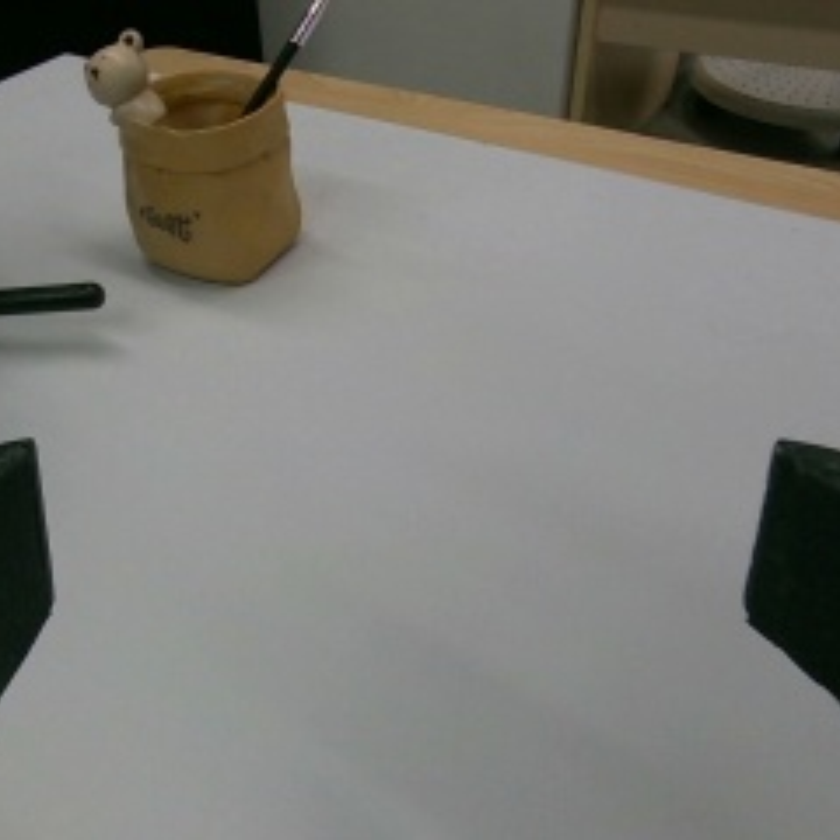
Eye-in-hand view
Question: Any idea how wide the cup is in centimeters?
Answer: around 7.4 centimeters

Question: I'm curious how long the cup is. (Unit: centimeters)
Answer: around 10.4 centimeters

Question: distance the black pen located at 253,99 and the cup located at 208,162
(Unit: centimeters)
Answer: around 4.4 centimeters

Question: Depth of the black pen located at 253,99 from the viewer in centimeters?
Answer: around 33.9 centimeters

